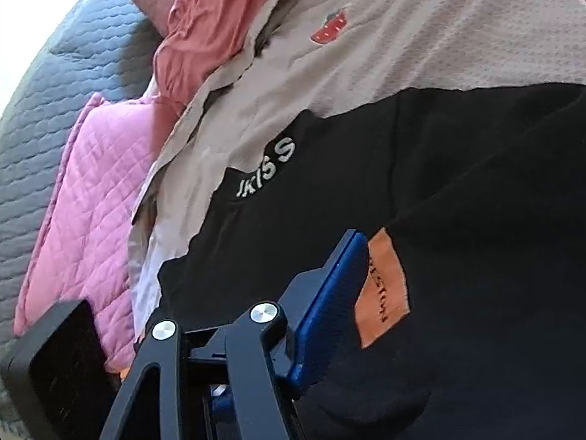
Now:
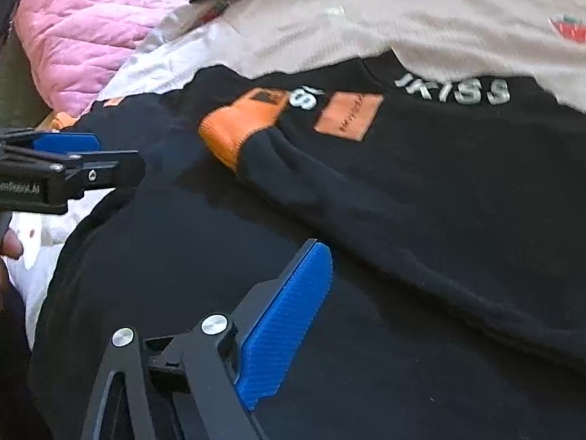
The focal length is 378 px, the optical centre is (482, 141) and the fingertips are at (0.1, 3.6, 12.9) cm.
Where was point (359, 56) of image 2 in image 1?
[215, 189]
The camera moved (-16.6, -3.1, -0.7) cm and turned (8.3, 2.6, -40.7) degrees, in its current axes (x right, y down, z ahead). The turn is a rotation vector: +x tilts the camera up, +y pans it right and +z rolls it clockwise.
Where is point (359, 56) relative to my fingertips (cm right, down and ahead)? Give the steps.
In image 1: (215, 189)
Lens distortion: too large to triangulate
Depth ≈ 32.7 cm
Right of the camera ≈ -11.2 cm
Down from the camera ≈ -7.7 cm
From the fingertips = (right, down, depth) − fingertips = (-11.2, -7.7, 32.7) − (0.1, 3.6, 12.9) = (-11.3, -11.3, 19.8) cm
If I closed now, would that point be between the fingertips? no
